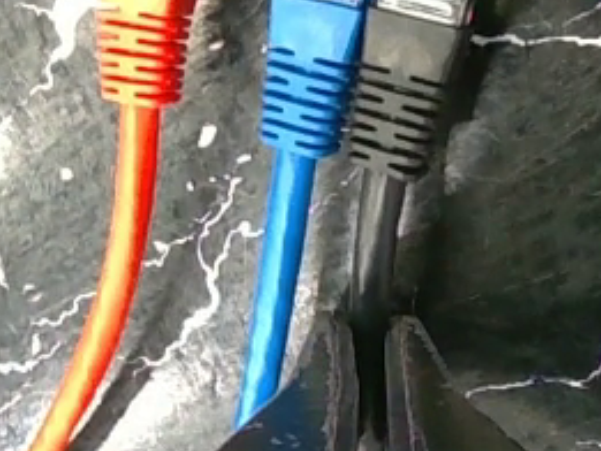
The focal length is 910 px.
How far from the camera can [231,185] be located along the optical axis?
0.514 feet

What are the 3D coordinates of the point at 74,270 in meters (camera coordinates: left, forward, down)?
(0.042, 0.174, 0.008)

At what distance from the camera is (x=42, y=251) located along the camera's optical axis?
17.5 centimetres

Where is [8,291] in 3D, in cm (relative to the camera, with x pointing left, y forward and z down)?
(5.6, 18.1, 1.3)

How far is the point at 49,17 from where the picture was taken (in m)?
0.161

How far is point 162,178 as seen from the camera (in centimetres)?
16.1

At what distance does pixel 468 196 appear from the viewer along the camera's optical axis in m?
0.141

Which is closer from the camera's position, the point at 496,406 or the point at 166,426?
the point at 496,406

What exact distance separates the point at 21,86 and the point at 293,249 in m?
0.065

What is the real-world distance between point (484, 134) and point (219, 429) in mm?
75

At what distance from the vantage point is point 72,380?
0.160 m

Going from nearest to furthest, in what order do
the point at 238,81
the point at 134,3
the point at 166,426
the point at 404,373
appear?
the point at 404,373 < the point at 134,3 < the point at 238,81 < the point at 166,426

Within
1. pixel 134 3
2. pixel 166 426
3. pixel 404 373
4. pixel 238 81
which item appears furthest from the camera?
pixel 166 426

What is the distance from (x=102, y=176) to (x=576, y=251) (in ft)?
0.276

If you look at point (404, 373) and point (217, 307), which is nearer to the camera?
point (404, 373)

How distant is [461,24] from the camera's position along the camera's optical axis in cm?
11.8

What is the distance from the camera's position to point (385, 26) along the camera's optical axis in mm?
119

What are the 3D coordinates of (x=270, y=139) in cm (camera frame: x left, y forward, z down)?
(0.4, 12.9, -1.2)

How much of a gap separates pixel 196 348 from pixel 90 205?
0.032 m

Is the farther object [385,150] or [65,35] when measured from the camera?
[65,35]

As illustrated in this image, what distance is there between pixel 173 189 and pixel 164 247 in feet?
0.037

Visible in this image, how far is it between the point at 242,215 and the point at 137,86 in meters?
0.033

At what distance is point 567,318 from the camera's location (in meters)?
0.140
